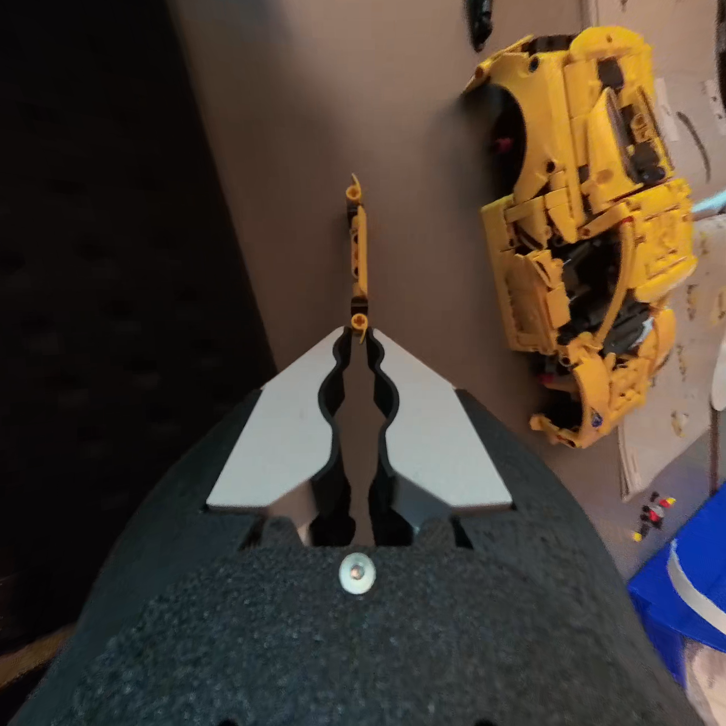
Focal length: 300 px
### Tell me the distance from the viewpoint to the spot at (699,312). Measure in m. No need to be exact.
Somewhere near 0.32 m.

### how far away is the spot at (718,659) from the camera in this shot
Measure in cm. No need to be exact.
Close to 30 cm.

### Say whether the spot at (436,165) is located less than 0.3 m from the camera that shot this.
yes

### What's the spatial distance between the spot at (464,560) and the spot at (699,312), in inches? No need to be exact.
It comes to 17 in.

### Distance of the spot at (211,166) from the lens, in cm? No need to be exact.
Around 13 cm.

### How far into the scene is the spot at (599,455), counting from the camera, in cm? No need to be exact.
Roughly 29 cm from the viewpoint.

